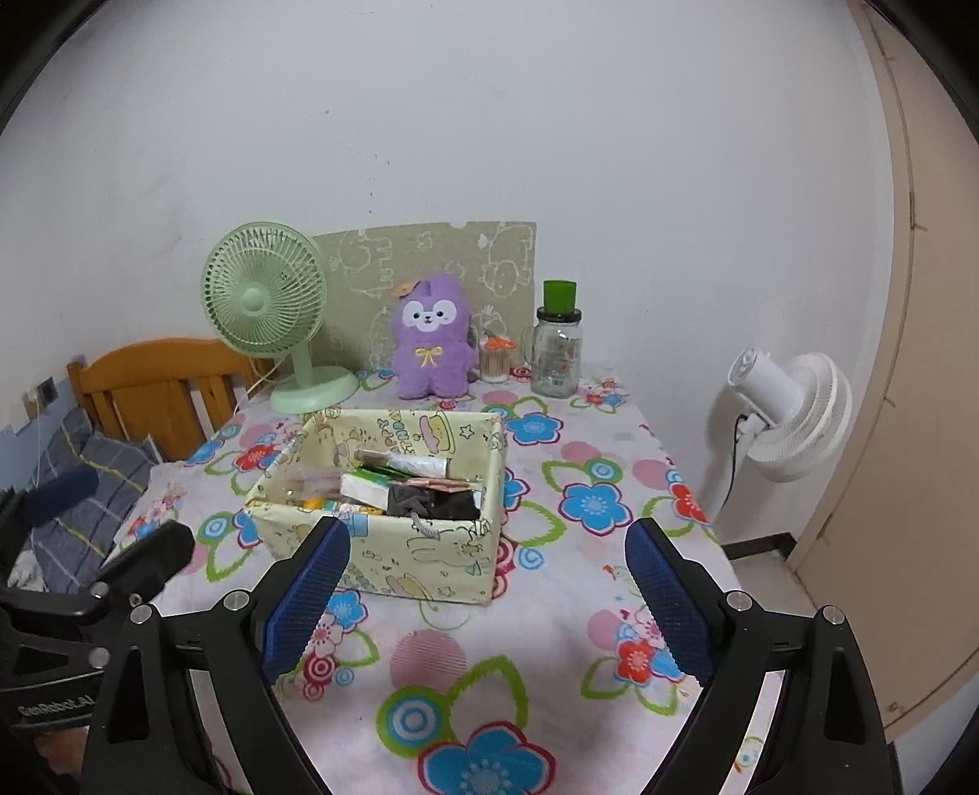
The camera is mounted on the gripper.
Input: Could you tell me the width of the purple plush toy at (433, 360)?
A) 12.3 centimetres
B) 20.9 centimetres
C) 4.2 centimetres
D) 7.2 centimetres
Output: A
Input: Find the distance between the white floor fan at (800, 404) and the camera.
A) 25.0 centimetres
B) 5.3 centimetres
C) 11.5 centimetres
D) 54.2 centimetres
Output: D
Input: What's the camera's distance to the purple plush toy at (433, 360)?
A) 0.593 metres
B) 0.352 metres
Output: A
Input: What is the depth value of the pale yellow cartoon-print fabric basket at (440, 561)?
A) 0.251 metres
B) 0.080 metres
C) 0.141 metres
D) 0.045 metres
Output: A
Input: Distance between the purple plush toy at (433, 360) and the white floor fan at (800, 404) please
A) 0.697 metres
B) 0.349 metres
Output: A
